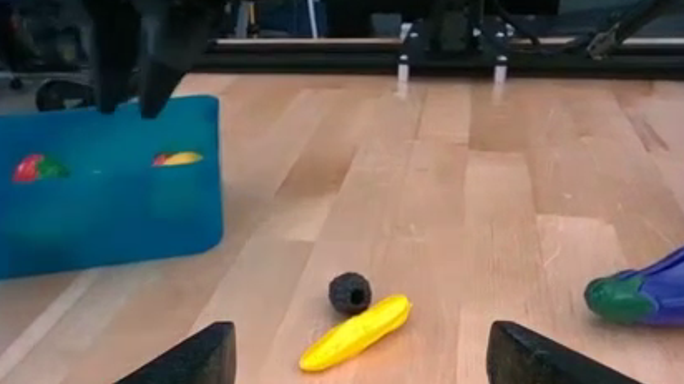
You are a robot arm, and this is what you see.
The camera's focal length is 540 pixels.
[request] Compared with the small dark ball, is the purple eggplant on the right or the left in the picture?
[reply] right
[request] Does 7 centimetres of forward motion undershoot the purple eggplant, in terms of where the gripper's fingertips end up? Reply YES or NO.
[reply] YES.
